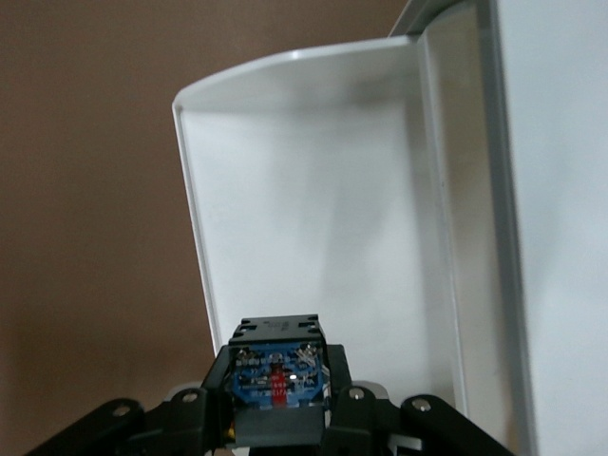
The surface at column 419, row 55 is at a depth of 20.2 centimetres.
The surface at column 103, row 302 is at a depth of 41.8 centimetres.
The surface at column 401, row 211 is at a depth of 27.6 centimetres.
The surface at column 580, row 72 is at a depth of 13.7 centimetres.
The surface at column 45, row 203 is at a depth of 40.5 centimetres.
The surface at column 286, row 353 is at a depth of 13.4 centimetres.
